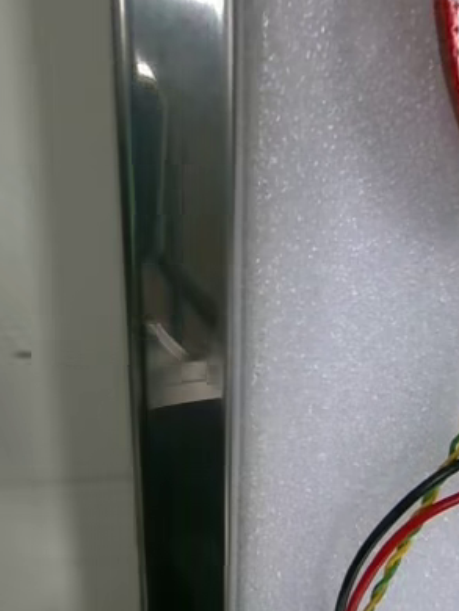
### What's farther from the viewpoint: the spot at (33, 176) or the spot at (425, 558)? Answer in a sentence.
Of the spot at (33, 176) and the spot at (425, 558), the one sitting further away is the spot at (425, 558).

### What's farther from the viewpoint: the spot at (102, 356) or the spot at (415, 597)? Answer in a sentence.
Of the spot at (102, 356) and the spot at (415, 597), the one sitting further away is the spot at (415, 597).

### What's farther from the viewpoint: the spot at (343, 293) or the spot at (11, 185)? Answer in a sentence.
Of the spot at (343, 293) and the spot at (11, 185), the one sitting further away is the spot at (343, 293).

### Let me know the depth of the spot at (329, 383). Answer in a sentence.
The spot at (329, 383) is at a depth of 12.0 cm.

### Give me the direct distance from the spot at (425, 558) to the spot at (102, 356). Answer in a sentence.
The real-world distance between the spot at (425, 558) and the spot at (102, 356) is approximately 8.9 cm.

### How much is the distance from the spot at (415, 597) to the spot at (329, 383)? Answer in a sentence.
The straight-line distance between the spot at (415, 597) and the spot at (329, 383) is 6.2 cm.

